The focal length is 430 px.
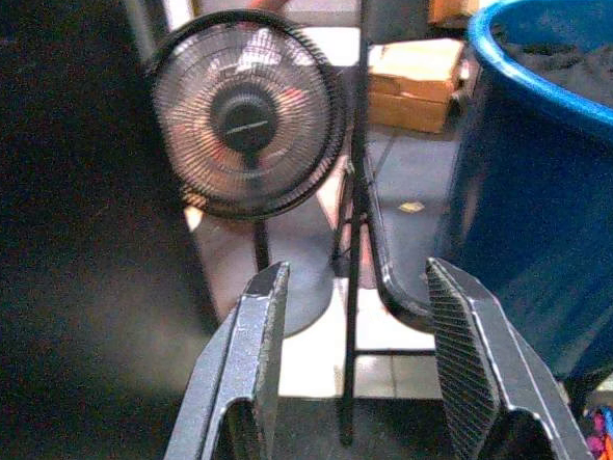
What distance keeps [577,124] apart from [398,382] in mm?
767

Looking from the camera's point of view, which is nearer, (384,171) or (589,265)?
(589,265)

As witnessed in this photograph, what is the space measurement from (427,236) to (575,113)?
373 mm

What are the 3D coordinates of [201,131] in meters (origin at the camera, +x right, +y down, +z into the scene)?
(-0.176, -0.166, 0.706)

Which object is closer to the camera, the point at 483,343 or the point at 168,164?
the point at 483,343

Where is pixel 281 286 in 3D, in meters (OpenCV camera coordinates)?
(-0.006, 0.013, 0.097)

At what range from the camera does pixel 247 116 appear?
704mm

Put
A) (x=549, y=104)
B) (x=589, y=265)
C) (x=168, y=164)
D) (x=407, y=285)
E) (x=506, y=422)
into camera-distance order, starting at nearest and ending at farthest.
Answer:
(x=506, y=422), (x=549, y=104), (x=589, y=265), (x=407, y=285), (x=168, y=164)

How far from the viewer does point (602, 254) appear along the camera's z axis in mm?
308

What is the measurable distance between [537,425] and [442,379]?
32 millimetres

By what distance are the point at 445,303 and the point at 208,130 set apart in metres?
0.67

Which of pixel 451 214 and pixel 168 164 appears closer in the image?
pixel 451 214

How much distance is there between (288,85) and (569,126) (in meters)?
0.51

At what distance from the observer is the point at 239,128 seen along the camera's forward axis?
0.70 meters

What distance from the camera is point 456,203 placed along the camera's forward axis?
17.65 inches

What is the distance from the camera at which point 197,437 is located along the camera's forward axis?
0.07 metres

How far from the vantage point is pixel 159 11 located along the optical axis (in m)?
1.15

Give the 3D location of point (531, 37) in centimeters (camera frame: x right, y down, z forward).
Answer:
(24.4, -20.9, 45.1)

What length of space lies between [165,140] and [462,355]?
608mm

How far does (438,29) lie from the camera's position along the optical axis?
573 mm

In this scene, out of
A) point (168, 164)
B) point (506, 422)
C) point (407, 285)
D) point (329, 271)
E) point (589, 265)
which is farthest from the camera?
point (329, 271)

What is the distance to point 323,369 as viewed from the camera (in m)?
0.93

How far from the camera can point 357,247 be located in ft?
2.13
